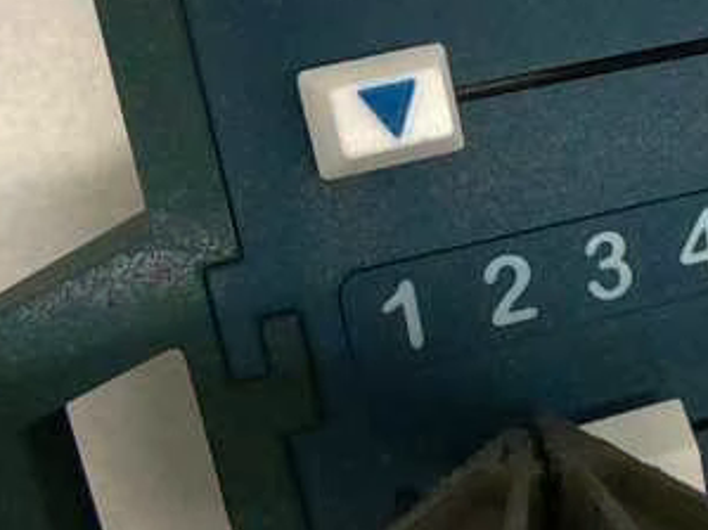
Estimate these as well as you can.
- what is distance of the spot at <242, 181> to the camera
I need it in cm. Format: JSON
- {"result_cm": 13.6}
- What's the depth of the spot at <555, 254> in this frame in cm? Format: JSON
- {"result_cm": 14.3}
- Camera distance of the spot at <249, 427> in cm? Format: JSON
- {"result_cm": 14.2}
- Tell me the distance from the viewpoint to the spot at <304, 29>. I need it in cm. Format: JSON
- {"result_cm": 13.4}
- How far away from the viewer does the spot at <292, 81> sit in cm? Format: JSON
- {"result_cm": 13.5}
- How far does the spot at <628, 221> lie from the point of view of this shot in cm? Format: JSON
- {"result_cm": 14.4}
- Between the spot at <382, 481> and the spot at <628, 221>, how far is it in cm? Format: JSON
- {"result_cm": 5.1}
